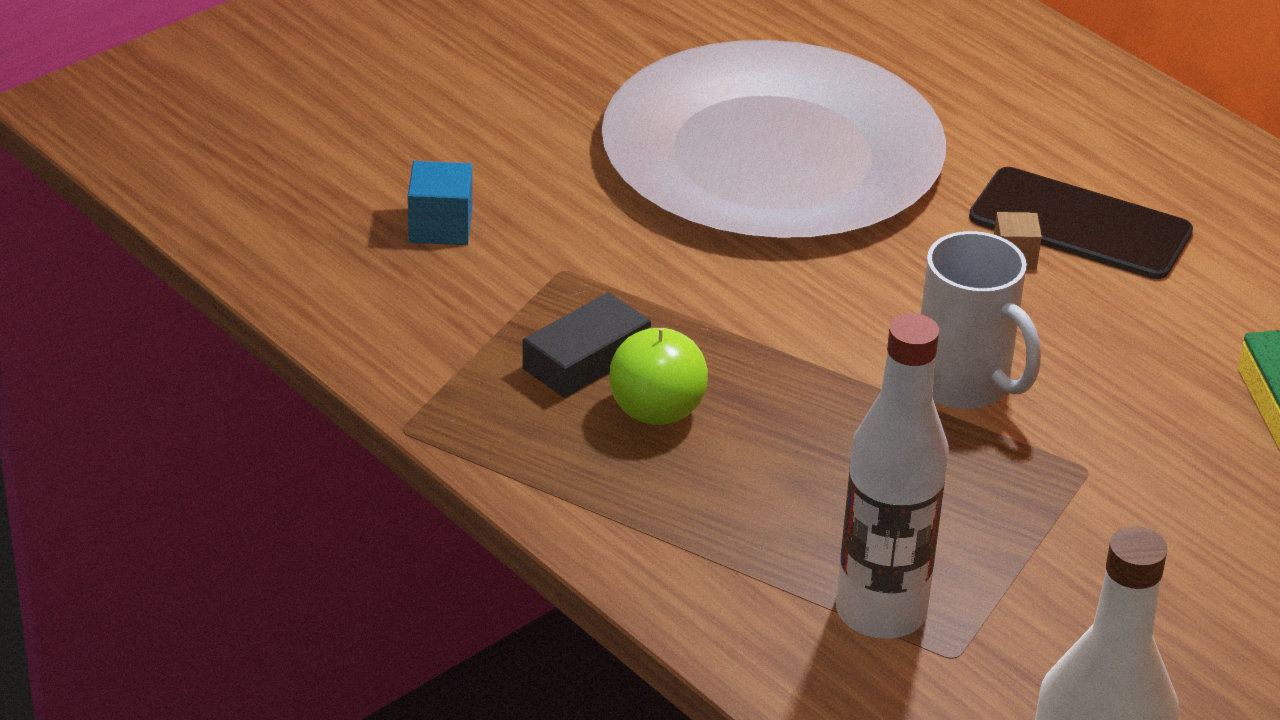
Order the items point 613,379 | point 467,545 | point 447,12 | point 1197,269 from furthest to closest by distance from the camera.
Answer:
point 467,545, point 447,12, point 1197,269, point 613,379

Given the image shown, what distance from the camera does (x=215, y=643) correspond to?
2.926 meters

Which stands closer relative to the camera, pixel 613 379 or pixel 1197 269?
pixel 613 379

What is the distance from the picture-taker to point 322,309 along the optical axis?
2196mm

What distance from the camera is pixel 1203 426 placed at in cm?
212.8

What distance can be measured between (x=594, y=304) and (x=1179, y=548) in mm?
448

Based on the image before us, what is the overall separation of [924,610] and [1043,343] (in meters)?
0.316

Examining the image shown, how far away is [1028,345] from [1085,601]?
7.54 inches

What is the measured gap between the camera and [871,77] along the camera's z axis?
2.427 meters

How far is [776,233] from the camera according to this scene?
88.79 inches

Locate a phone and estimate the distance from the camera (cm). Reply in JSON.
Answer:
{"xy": [1087, 222], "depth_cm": 229.9}

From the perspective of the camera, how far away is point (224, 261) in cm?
223.7

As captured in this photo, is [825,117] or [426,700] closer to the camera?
[825,117]

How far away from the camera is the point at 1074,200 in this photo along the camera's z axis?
7.612ft

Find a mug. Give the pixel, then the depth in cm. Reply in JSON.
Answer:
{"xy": [978, 319], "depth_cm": 208.4}

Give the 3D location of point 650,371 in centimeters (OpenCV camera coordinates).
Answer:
(0.7, 0.8, 206.7)

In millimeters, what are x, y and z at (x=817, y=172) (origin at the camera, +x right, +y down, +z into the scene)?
(137, -145, 2344)

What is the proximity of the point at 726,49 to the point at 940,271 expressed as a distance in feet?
1.300

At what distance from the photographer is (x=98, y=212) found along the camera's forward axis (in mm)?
2299
